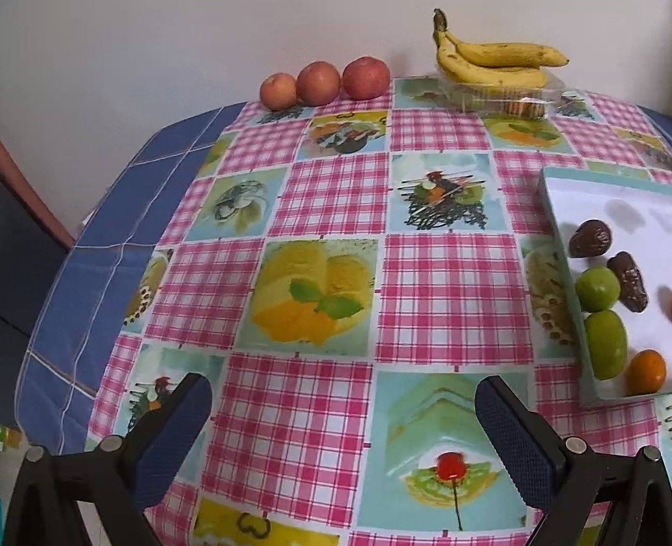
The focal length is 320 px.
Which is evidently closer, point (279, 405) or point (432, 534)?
point (432, 534)

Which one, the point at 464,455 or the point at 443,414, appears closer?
the point at 464,455

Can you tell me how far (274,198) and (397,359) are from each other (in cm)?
23.3

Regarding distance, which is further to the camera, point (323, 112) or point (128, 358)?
point (323, 112)

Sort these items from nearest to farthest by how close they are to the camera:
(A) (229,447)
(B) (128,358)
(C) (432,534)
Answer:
(C) (432,534) → (A) (229,447) → (B) (128,358)

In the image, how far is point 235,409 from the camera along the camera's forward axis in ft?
0.748

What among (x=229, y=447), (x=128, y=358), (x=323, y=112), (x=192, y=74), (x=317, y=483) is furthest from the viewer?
(x=192, y=74)

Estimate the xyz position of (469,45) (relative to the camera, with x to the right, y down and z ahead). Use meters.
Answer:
(0.184, -0.320, 0.330)

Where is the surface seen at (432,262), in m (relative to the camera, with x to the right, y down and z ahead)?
(0.083, -0.010, 0.264)

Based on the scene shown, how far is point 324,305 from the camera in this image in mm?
265

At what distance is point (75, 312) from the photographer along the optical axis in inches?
13.59

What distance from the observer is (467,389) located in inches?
7.81

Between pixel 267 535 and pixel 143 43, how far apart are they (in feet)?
2.747

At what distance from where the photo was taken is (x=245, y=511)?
17.5cm

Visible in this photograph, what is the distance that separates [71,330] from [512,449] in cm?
49.8

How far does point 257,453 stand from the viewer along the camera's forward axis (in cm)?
20.2

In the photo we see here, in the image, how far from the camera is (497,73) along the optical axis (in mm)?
316

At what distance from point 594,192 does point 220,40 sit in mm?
660

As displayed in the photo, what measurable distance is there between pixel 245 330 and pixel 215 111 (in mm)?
545

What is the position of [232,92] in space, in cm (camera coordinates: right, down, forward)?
(-21.8, -37.8, 56.3)

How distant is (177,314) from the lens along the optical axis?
29.6 cm

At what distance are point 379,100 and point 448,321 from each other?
0.384 metres

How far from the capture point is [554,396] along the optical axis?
17.7cm
